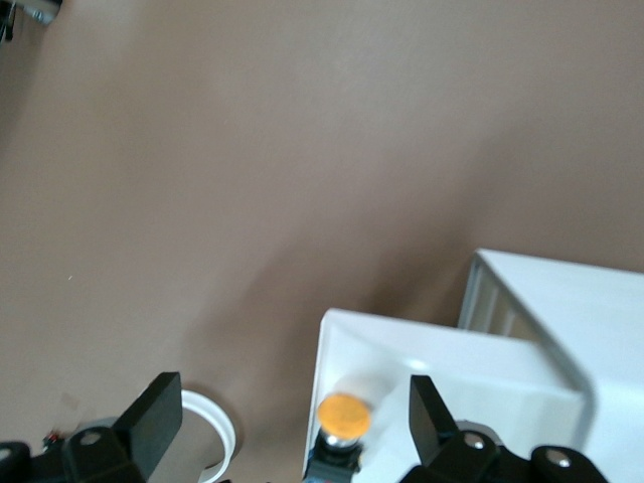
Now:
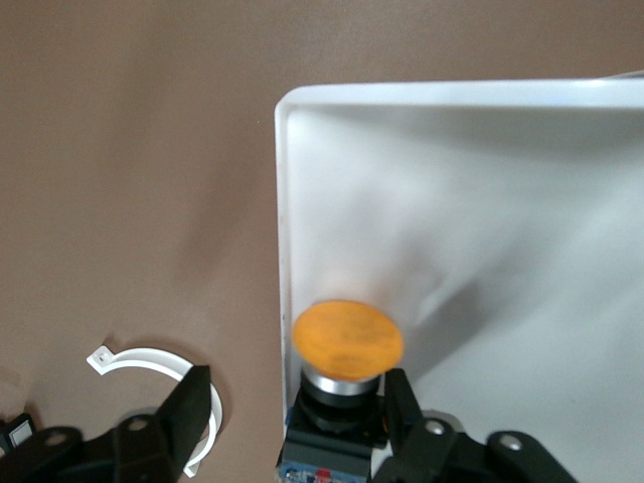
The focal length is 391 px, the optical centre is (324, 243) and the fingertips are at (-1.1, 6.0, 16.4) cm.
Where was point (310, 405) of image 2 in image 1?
[323, 449]
